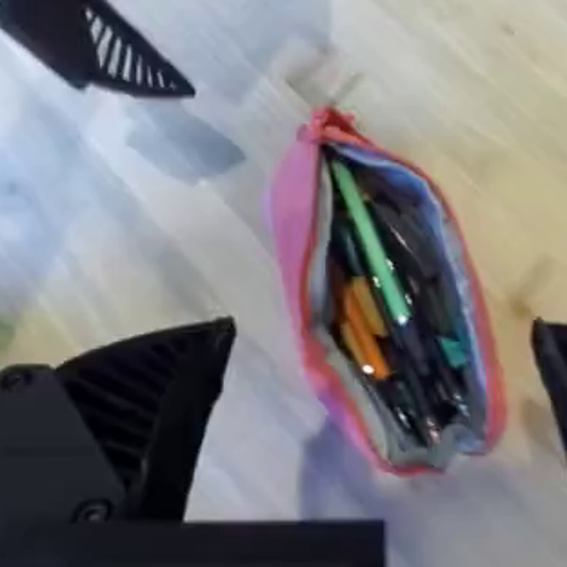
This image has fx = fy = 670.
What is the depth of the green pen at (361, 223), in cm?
39.3
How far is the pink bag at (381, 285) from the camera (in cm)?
38.4
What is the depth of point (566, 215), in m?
0.447
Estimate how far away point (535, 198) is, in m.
0.452
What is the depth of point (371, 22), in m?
0.492
